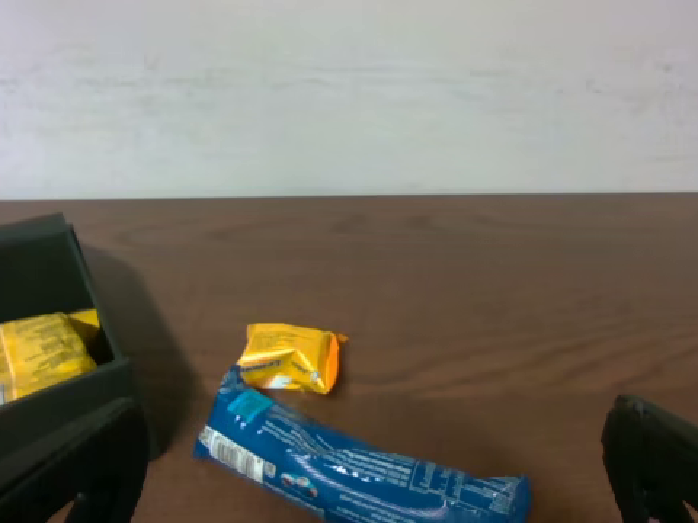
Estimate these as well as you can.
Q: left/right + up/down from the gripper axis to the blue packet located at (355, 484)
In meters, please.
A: left: 0.008, down: 0.118
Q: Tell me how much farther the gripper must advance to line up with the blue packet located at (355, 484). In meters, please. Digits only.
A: 0.086
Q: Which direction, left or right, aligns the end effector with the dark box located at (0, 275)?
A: left
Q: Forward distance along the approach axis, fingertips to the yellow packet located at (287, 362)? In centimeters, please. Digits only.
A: 18.0
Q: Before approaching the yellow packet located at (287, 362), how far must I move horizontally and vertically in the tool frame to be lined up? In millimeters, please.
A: left: 57, down: 118
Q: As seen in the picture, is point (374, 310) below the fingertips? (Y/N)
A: N
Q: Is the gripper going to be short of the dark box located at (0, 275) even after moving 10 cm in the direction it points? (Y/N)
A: Y
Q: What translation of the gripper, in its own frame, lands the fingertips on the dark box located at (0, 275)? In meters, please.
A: left: 0.264, down: 0.076, forward: 0.222
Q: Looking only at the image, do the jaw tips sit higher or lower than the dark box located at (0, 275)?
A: lower
